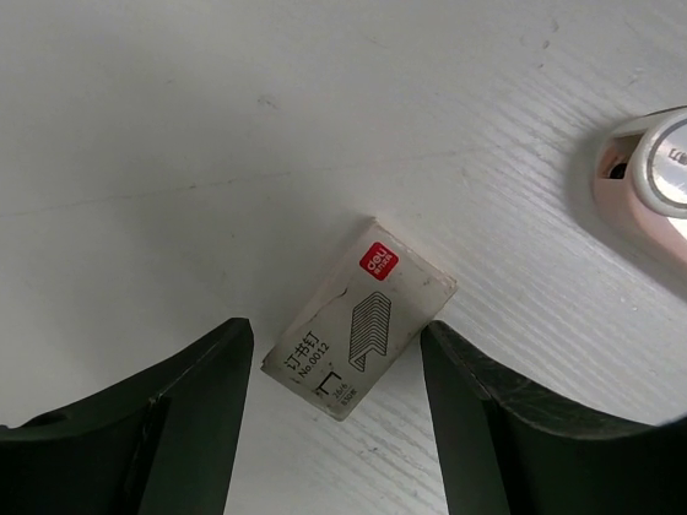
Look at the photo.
Query: Please report the distance between the lens and point column 387, row 291. Report lengths in cm.
Result: approx. 13.8 centimeters
Query: What depth does the camera see point column 141, row 113 at (cm)?
Result: approx. 15.2 centimeters
Query: how far away is point column 117, row 137 from the camera in this shot
Report lengths in cm.
Result: approx. 15.4 centimeters
Query: Estimate how far point column 97, row 281 lies from point column 117, row 137 in the physical scene. Report lengths in cm.
Result: approx. 4.8 centimeters
Query: How far is point column 378, row 237 from where the picture was taken (cm)?
Result: approx. 13.8 centimeters
Query: Let me know whether point column 427, row 450 is farther from the camera than 8.1 centimeters. True or false?
Result: true
Query: What depth does the camera see point column 97, row 281 at (cm)?
Result: approx. 16.2 centimeters
